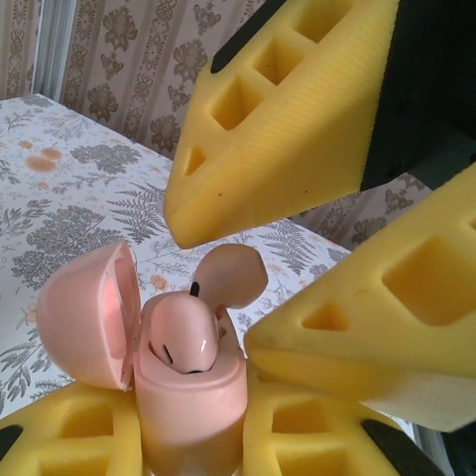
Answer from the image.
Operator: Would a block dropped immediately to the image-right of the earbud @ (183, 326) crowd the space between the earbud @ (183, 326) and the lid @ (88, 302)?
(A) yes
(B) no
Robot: B
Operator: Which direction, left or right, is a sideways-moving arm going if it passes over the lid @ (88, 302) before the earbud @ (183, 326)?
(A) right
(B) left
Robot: A
